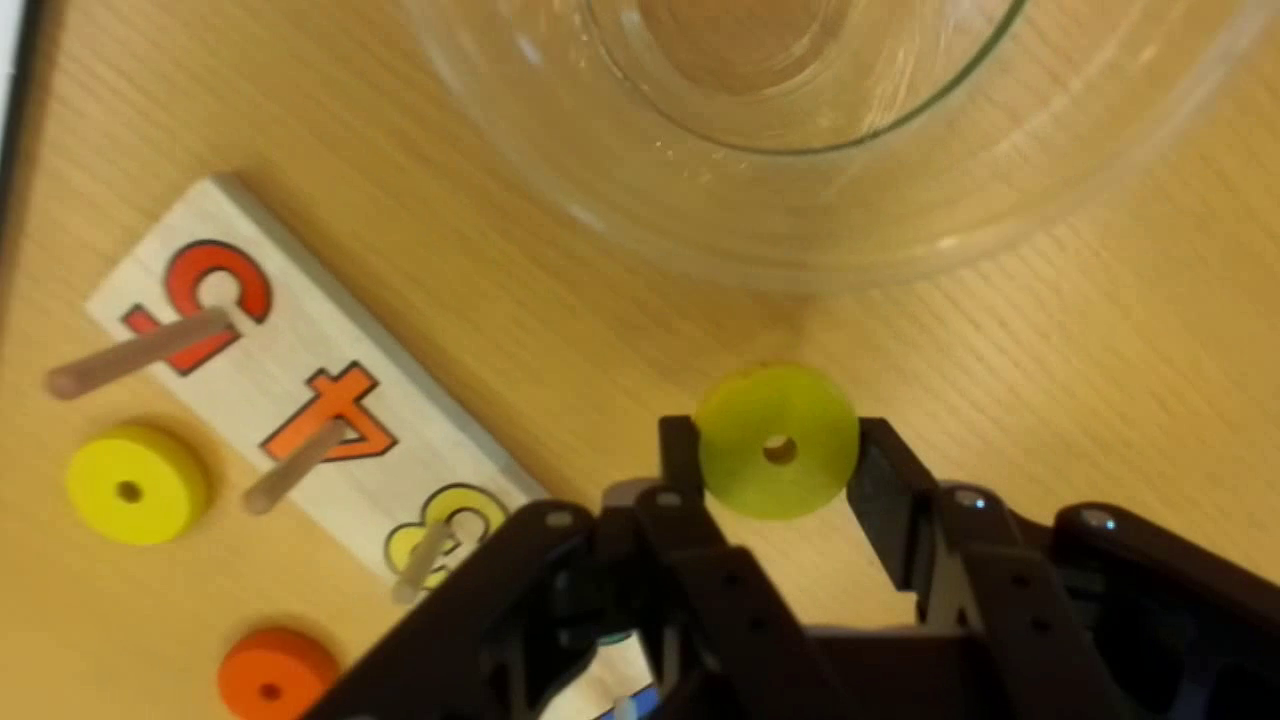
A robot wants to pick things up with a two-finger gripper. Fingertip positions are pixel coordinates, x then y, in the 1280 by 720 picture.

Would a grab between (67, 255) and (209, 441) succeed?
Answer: Yes

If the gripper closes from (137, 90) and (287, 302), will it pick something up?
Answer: No

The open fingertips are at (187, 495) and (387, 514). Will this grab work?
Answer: No

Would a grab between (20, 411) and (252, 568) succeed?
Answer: Yes

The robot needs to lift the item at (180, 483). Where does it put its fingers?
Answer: [[73, 405], [217, 550]]

